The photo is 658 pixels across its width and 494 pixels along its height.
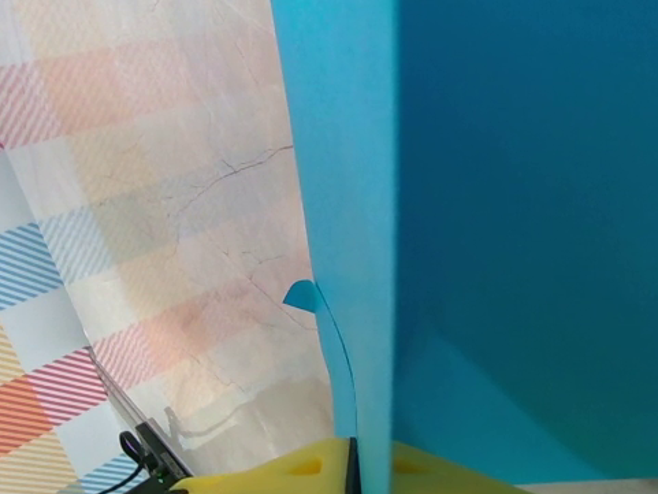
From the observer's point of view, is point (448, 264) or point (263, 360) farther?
point (263, 360)

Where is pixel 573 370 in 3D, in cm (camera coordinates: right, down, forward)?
(3.8, 1.9, 8.1)

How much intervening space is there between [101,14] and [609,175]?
19.0 cm

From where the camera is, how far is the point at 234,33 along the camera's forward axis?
0.430 ft

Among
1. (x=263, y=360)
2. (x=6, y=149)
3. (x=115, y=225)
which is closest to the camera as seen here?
(x=263, y=360)

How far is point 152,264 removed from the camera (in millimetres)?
277

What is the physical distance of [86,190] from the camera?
1.096 feet

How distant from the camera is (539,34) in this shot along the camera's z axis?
6.4 centimetres

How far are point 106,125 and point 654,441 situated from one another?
0.787ft

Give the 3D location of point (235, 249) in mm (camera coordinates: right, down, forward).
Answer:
(-31, 1, 182)

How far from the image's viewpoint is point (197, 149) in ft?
0.574

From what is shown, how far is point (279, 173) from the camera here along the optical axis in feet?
0.457

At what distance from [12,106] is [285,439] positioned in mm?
372

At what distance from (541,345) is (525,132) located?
34 millimetres

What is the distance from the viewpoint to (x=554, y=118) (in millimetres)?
67

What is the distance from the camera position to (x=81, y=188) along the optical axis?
346 millimetres

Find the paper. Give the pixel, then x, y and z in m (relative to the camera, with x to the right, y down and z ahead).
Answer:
[575,178], at (0.032, -0.009, 0.070)

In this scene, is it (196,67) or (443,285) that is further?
(196,67)
